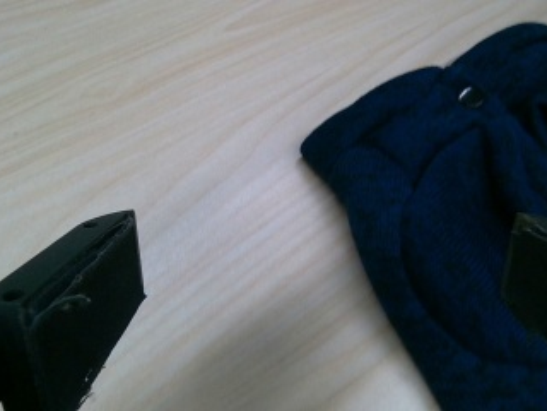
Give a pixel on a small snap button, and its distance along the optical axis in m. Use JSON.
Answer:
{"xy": [467, 95], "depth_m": 0.173}

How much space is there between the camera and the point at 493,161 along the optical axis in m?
0.153

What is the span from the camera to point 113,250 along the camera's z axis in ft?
0.256

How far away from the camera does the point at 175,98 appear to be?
0.191 metres

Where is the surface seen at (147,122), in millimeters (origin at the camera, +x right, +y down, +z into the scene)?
(-61, -41, 183)

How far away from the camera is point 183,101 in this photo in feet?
0.624

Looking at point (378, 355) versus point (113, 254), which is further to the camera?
point (378, 355)

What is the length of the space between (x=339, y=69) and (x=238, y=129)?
0.234 feet

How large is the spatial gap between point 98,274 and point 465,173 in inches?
5.53

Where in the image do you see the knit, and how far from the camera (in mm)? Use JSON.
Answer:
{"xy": [455, 214], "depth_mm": 142}

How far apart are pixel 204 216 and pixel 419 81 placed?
0.119 m

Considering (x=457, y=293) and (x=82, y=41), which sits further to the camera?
(x=82, y=41)

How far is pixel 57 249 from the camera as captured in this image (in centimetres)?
7.2

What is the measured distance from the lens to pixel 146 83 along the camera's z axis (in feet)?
0.636

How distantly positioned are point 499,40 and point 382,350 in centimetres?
17.0

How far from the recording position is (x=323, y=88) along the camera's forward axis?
0.662 feet

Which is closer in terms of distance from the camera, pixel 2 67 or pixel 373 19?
pixel 2 67

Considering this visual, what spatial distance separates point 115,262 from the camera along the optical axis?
79 millimetres

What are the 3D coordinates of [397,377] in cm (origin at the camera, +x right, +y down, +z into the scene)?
(4.8, 6.6, 14.1)
